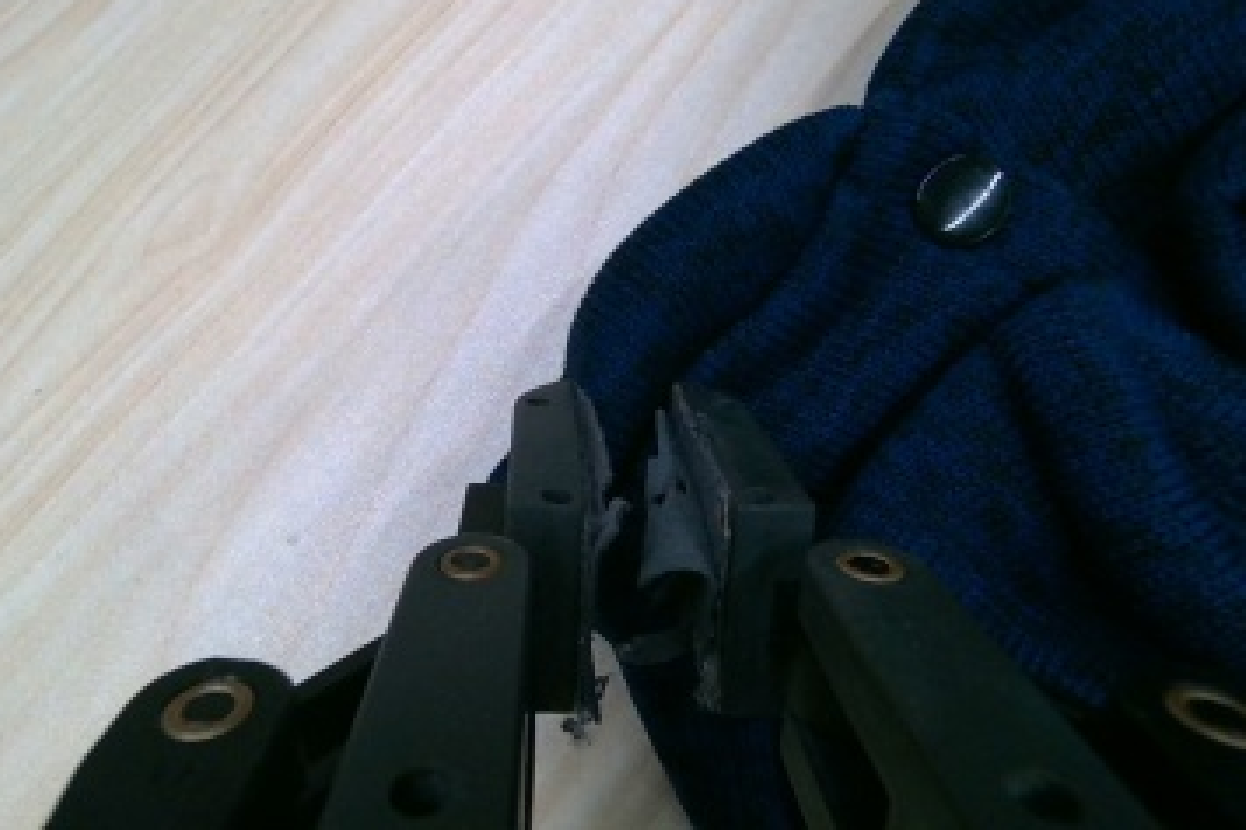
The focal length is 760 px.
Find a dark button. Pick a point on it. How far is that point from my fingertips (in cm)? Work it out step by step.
Where the fingertips would meet: pixel (624, 460), depth ~ 11.4 cm
Dark button: pixel (964, 194), depth ~ 9.0 cm
Ahead = object depth - fingertip depth = 9.0 - 11.4 = -2.4 cm
Right of the fingertips ~ 3.8 cm
Down from the fingertips ~ -3.3 cm
Straight-line distance = sqrt(ahead**2 + right**2 + down**2) = sqrt((-2.4)**2 + 3.8**2 + (-3.3)**2) = 5.6 cm
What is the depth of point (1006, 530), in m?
0.084
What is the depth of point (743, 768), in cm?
8.9
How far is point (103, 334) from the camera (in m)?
0.151
